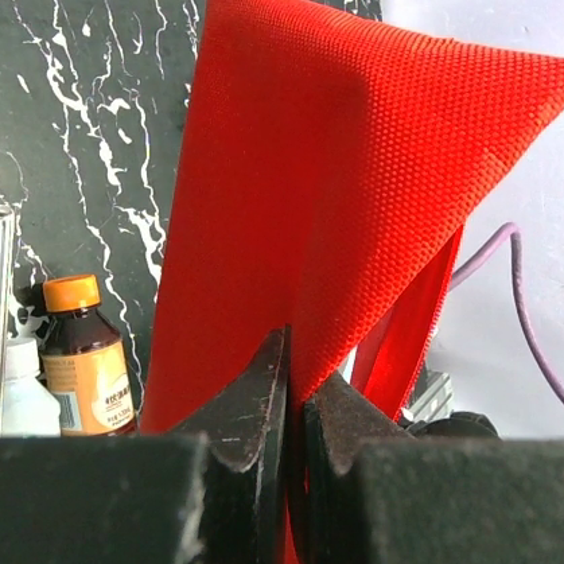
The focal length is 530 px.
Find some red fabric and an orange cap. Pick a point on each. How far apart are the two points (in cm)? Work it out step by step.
Red fabric: pixel (346, 139), depth ≈ 10.4 cm
Orange cap: pixel (77, 291), depth ≈ 29.1 cm
Difference across the image ≈ 13.8 cm
Depth difference = 29.1 − 10.4 = 18.7 cm
Total distance = √(difference across the image² + depth difference²) = √(13.8² + 18.7²) = 23.2 cm
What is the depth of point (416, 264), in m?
0.10
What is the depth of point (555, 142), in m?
0.60
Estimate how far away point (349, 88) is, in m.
0.11
